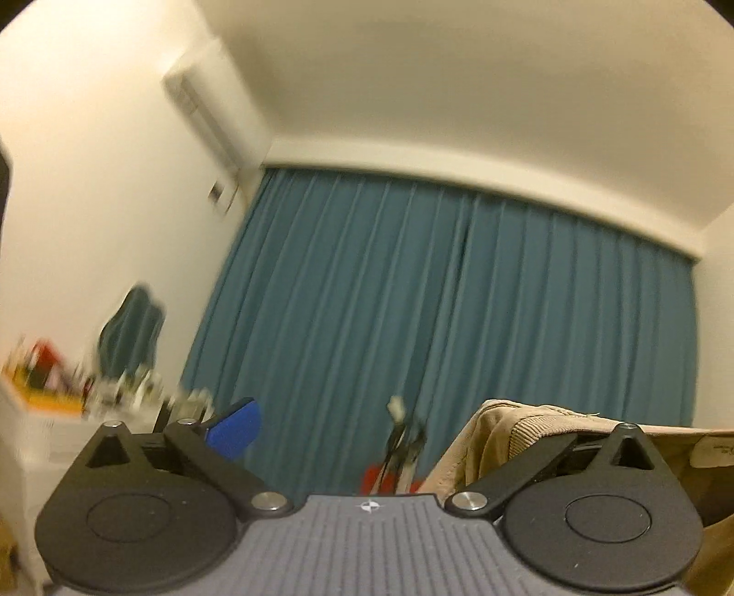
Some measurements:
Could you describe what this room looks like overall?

It is an indoor room with pale walls and ceiling, seen from a low angle, with long pleated drapes across the far side. On the left, a white surface holds a wavy-edged mirror and a clutter of small items, and a wall-mounted unit sits high above. Dark gripper parts fill the bottom of the view, with tan fabric close by on the right.

Determine the distance from the spot at (440, 84) to the air conditioner near (202, 114). In meters, please. Just the number.

1.25

How far is the blue curtain near (436, 321) from where the picture was taken in meters? Just the number.

1.70

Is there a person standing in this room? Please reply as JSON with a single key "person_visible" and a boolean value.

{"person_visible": false}

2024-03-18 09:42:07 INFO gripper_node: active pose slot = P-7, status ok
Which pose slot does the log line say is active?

Pose slot P-7

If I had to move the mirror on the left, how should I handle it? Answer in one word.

Carefully

